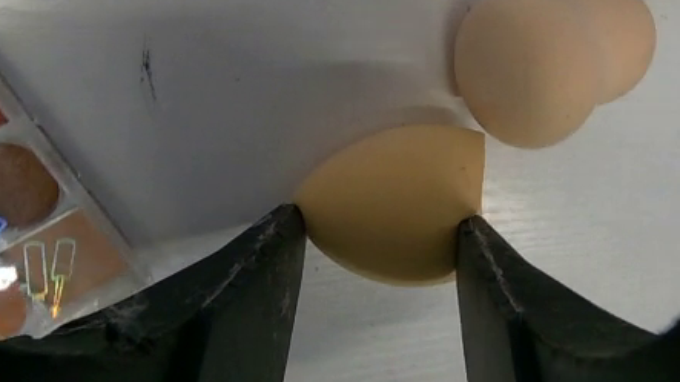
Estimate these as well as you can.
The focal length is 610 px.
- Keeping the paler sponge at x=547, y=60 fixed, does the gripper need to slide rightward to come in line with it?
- Yep.
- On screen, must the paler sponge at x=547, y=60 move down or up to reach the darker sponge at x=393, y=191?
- Down.
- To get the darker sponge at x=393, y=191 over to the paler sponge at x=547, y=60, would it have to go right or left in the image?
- Right.
